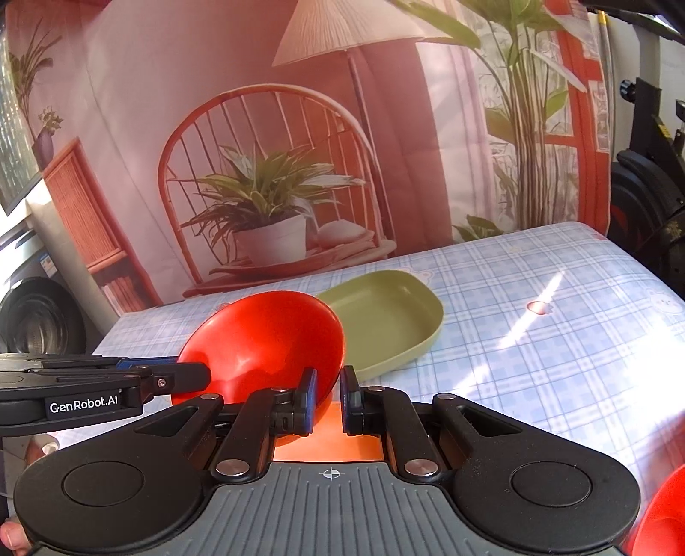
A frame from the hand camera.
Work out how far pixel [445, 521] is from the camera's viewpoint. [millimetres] That's 41 millimetres.
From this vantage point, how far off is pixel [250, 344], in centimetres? Around 21 centimetres.
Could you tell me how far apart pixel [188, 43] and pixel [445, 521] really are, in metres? Around 0.63 metres, point to point.
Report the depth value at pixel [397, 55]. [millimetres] 387 millimetres.
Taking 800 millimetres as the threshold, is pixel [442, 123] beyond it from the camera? No.
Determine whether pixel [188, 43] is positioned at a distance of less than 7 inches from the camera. No.
